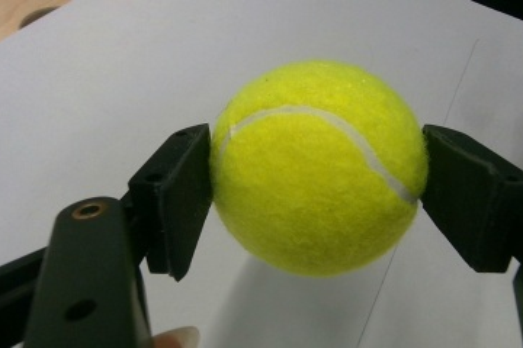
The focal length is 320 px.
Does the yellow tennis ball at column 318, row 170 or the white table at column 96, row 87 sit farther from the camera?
white table
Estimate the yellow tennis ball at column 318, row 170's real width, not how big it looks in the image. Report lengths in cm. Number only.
6.8
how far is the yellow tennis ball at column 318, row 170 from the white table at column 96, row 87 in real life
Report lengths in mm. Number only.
198
